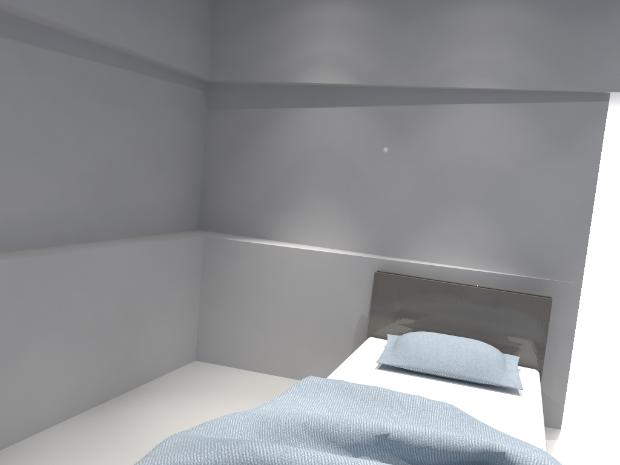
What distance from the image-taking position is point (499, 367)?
2714 millimetres

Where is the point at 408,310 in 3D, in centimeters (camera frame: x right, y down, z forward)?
(61, 48, 331)

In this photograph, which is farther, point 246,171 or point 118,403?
point 246,171

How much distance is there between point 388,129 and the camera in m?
3.50

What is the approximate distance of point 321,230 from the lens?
372 centimetres

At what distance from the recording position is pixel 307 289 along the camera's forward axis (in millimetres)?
3587

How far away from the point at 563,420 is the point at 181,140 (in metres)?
3.11

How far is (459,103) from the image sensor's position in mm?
3328

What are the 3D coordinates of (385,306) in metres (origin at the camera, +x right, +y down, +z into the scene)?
(0.47, 0.46, 3.36)

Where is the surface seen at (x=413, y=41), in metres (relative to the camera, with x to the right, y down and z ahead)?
(0.65, -1.19, 3.34)

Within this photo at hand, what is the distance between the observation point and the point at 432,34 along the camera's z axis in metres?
3.30

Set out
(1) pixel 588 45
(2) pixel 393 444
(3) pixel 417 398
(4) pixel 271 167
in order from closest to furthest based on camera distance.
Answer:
(2) pixel 393 444 → (3) pixel 417 398 → (1) pixel 588 45 → (4) pixel 271 167

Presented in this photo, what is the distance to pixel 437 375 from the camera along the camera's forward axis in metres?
2.74

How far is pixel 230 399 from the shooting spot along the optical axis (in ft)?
10.7

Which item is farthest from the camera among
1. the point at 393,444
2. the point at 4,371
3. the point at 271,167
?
the point at 271,167

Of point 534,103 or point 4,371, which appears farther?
point 534,103

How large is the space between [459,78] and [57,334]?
268 centimetres

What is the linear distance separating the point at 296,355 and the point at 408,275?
944 millimetres

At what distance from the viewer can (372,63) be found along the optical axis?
3.43 metres

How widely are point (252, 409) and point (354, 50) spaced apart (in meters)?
2.35

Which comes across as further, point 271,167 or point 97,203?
point 271,167

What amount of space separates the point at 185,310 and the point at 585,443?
8.52 feet

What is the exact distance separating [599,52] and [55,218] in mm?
3104
